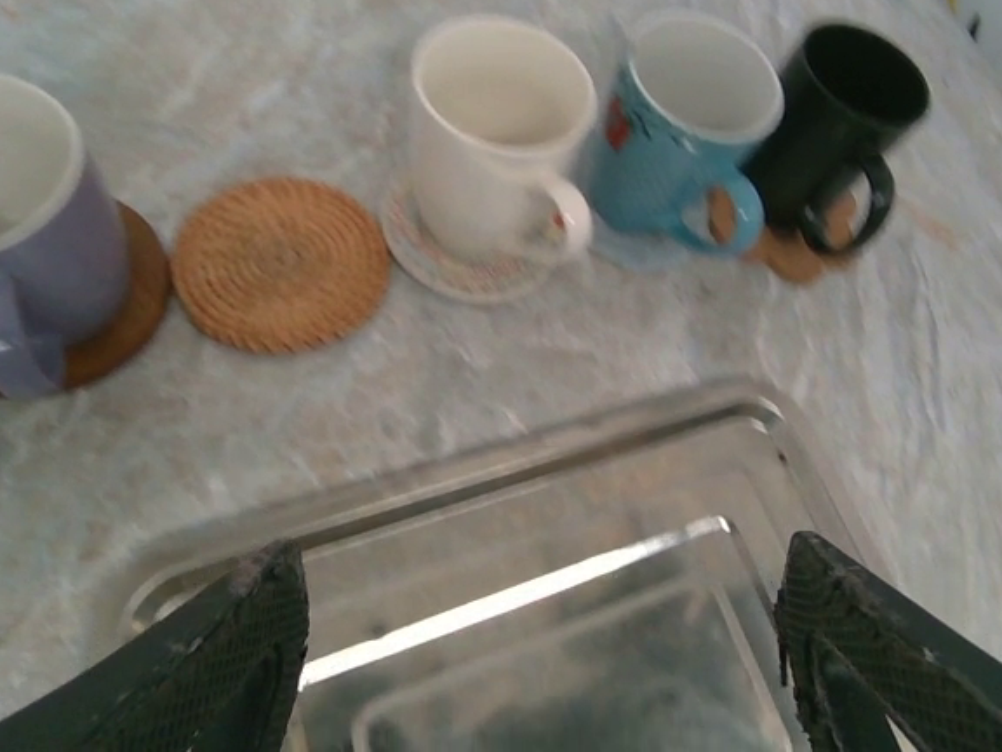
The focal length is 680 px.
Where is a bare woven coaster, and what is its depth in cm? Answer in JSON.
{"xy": [280, 261], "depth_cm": 35.3}
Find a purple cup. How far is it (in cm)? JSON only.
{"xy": [32, 221], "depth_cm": 23.6}
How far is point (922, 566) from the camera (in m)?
0.361
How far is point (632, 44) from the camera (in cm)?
32.8
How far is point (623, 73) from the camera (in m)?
0.328
